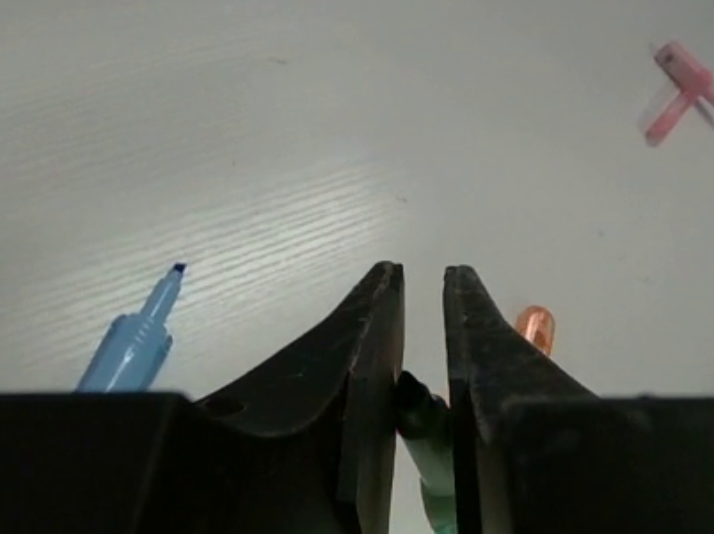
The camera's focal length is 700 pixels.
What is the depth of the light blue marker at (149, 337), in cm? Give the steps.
Real size ~ 2.6 cm
Edges: (115, 319), (170, 349)
Size in the image = sqrt((170 - 115)**2 + (349 - 319)**2) = 63 px
Depth = focal length * real size / size in the image = 700 * 2.6 / 63 = 28.9 cm
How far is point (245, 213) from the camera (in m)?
0.35
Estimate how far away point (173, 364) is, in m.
0.31
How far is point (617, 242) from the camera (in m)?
0.46
